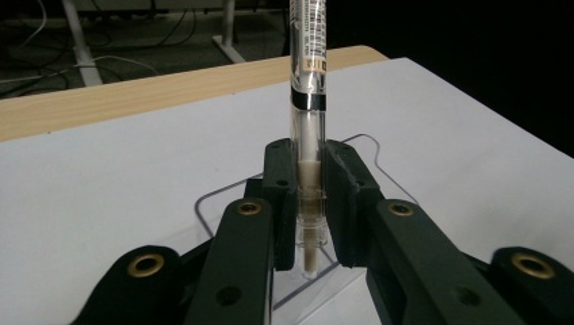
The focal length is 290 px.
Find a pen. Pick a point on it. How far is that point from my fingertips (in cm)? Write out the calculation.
Where the fingertips would meet: at (311, 182), depth ~ 11.4 cm
Pen: at (307, 25), depth ~ 10.0 cm
Ahead = object depth - fingertip depth = 10.0 - 11.4 = -1.4 cm
Right of the fingertips ~ -0.2 cm
Down from the fingertips ~ -5.5 cm
Total distance = sqrt(ahead**2 + right**2 + down**2) = sqrt((-1.4)**2 + (-0.2)**2 + (-5.5)**2) = 5.7 cm
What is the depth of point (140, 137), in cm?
29.5
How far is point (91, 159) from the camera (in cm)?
26.5
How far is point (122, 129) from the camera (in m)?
0.298
